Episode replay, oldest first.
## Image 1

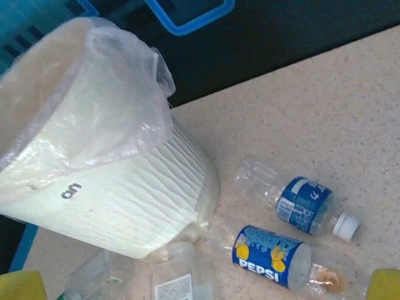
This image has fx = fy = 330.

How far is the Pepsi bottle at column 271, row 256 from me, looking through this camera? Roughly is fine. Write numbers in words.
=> thirty-six centimetres
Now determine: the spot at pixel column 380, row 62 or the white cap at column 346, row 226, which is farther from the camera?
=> the spot at pixel column 380, row 62
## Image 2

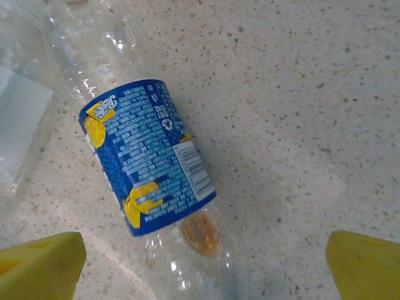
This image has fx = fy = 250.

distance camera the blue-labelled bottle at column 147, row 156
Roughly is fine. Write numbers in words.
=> thirteen centimetres
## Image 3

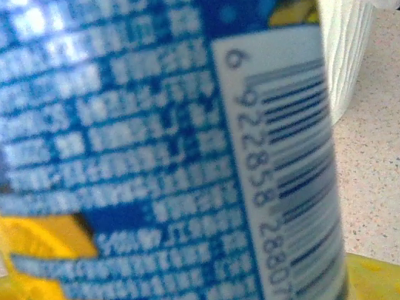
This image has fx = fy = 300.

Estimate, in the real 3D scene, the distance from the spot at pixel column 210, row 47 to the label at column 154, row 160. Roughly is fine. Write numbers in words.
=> two centimetres
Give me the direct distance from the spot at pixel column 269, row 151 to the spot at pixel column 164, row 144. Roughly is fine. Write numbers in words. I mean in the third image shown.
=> two centimetres
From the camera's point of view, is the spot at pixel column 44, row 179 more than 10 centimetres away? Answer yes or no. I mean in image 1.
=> yes
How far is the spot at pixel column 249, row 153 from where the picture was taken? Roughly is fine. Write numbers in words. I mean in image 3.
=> five centimetres
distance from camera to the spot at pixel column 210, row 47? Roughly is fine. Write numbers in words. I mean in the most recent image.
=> five centimetres
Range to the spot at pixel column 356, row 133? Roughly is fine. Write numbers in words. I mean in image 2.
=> seventeen centimetres
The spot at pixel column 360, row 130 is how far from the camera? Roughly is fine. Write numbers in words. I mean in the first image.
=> forty-five centimetres
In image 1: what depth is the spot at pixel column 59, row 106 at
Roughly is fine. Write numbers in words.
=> thirty centimetres
